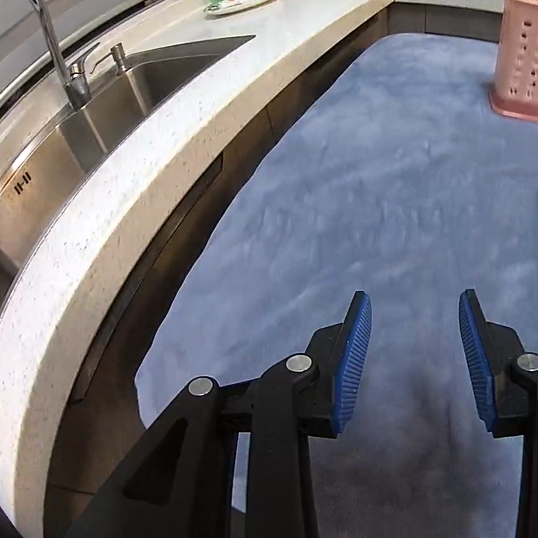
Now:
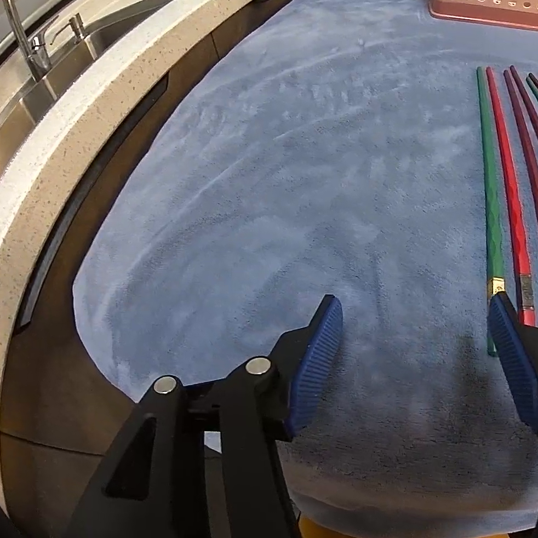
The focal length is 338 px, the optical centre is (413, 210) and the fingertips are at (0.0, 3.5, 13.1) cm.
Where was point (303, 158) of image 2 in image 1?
[381, 295]
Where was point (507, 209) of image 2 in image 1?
out of view
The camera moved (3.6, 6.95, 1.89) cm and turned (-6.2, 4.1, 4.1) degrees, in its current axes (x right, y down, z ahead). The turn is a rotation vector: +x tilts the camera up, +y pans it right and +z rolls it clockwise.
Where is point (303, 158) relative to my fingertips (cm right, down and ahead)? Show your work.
Same point in image 1: (381, 295)
Lens distortion: small
Corrected for the turn = (381, 295) rotated by (6.2, -4.1, -4.1) degrees = (362, 260)
Shift in y = 260 - 158 = 102 px
Pixels from centre = 260 - 210 = 50 px
Depth = (focal length * move down - pixels from centre * move ahead) / shift = (338 * 6.95 - 50 * 1.89) / 102 = (2349.1 - 94.5) / 102 = 2254.6 / 102 = 22.1 cm
Right of the camera ≈ -7.6 cm
Down from the camera ≈ -3.6 cm
Offset = (right, down, depth) - fingertips = (-7.6, -3.6, 22.1) - (0.0, 3.5, 13.1) = (-7.6, -7.1, 9.0) cm
Between the fingers? no
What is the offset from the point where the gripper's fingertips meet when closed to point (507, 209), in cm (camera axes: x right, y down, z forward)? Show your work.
Same point in image 1: out of view, so can't triangulate
Depth ≈ 19.8 cm
Right of the camera = (x - centre x) * depth / focal length = (507 - 413) * 19.8 / 338 = 5.5 cm
Down from the camera = (y - centre y) * depth / focal length = (209 - 210) * 19.8 / 338 = -0.1 cm
Offset = (right, down, depth) - fingertips = (5.5, -0.1, 19.8) - (0.0, 3.5, 13.1) = (5.5, -3.6, 6.7) cm
Between the fingers? no
